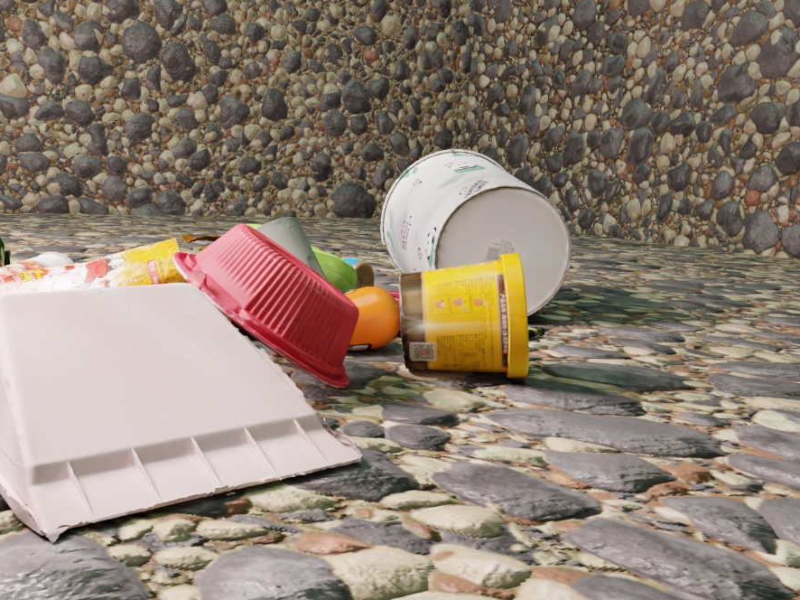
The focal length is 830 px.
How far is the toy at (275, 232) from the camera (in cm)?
112.3
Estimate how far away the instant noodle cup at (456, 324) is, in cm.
79.7
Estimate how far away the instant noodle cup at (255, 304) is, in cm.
73.4
